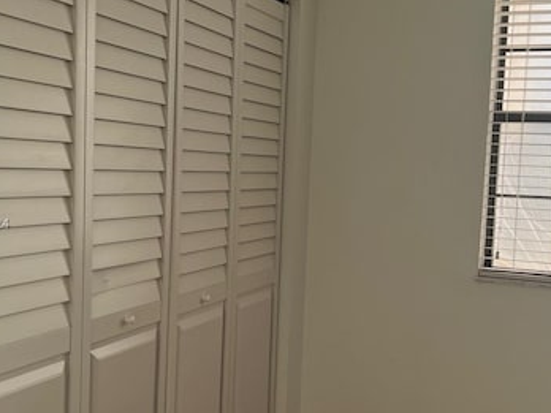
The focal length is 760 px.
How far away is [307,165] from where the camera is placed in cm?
331

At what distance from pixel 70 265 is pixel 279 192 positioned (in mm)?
1330

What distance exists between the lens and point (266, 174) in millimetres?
3049

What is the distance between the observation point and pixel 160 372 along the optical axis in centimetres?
242

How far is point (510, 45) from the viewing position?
301 cm

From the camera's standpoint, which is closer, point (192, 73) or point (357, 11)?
point (192, 73)

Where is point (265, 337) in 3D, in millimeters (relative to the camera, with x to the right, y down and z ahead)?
(-42, 547, 3140)

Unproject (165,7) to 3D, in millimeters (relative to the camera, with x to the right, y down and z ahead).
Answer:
(-327, -596, 2296)

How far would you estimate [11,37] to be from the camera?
1750 millimetres

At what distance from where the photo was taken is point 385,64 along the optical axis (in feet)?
10.4

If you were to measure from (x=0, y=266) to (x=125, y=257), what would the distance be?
490mm

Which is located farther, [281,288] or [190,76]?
[281,288]

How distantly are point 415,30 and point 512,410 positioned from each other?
161 centimetres

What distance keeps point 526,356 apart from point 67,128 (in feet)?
6.67

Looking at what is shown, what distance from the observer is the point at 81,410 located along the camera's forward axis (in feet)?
6.80

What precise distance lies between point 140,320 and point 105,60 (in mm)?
774

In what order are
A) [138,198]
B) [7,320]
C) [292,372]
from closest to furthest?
[7,320]
[138,198]
[292,372]

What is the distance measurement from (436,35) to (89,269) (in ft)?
5.84

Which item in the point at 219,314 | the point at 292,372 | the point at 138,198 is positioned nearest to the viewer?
the point at 138,198

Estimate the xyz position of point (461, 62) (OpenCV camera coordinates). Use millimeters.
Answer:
(756, -584, 3047)

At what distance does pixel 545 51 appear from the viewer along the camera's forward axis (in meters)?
2.94

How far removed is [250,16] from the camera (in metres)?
2.83

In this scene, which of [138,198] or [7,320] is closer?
[7,320]
